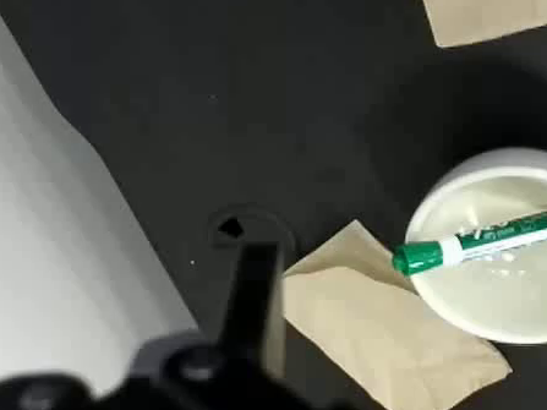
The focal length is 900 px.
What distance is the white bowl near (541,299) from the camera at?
54.6 centimeters.
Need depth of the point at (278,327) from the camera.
14.0 centimeters.
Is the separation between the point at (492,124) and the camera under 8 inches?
No.
